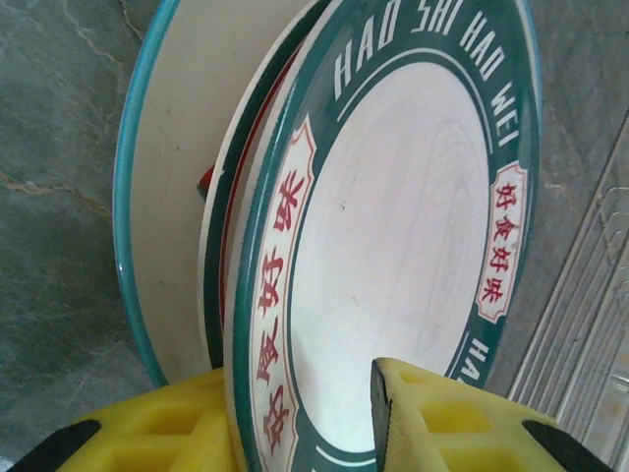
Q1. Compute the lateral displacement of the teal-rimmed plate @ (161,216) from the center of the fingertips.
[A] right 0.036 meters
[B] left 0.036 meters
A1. B

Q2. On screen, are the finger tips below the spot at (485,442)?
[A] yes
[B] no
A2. B

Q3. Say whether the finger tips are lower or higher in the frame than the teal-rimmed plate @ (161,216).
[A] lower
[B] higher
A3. A

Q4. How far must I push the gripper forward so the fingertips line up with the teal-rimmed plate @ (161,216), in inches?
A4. 0.6 inches

